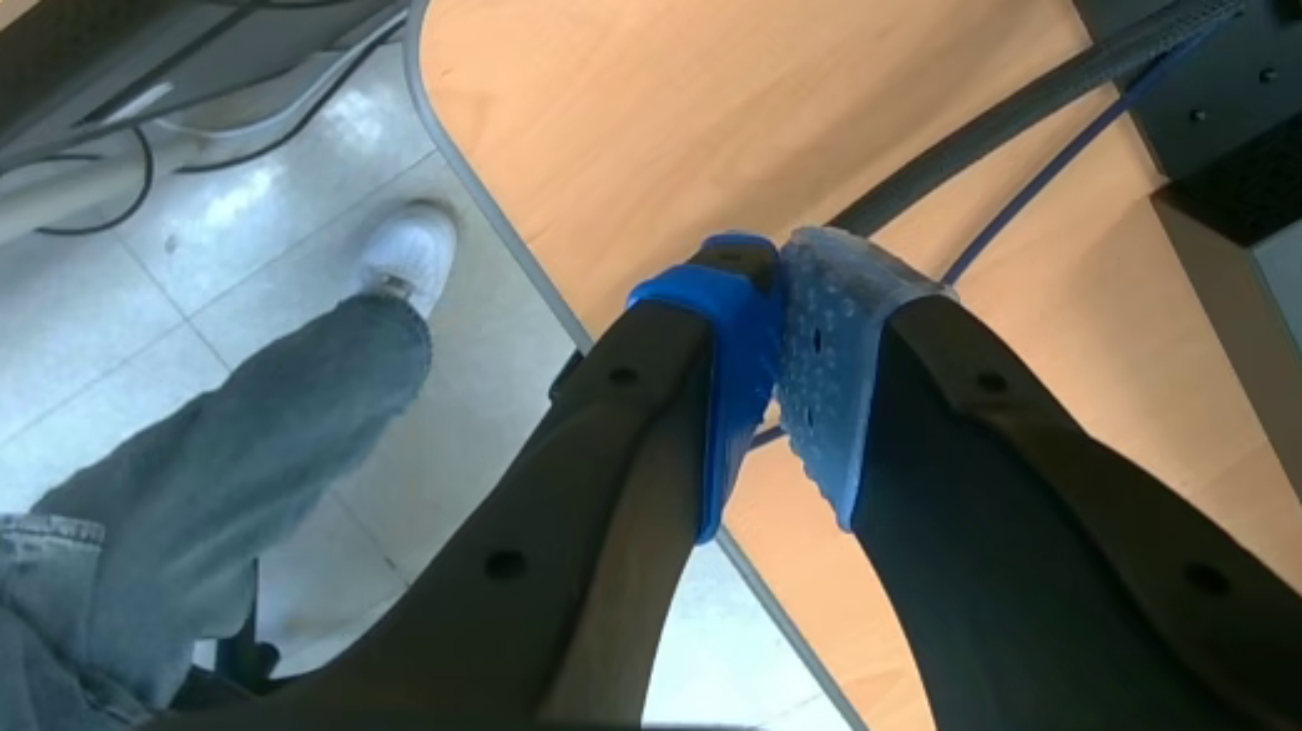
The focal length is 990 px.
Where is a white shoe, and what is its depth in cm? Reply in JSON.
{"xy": [407, 263], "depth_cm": 111.7}
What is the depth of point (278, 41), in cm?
81.9
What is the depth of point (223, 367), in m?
1.252
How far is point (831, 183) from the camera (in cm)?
39.9
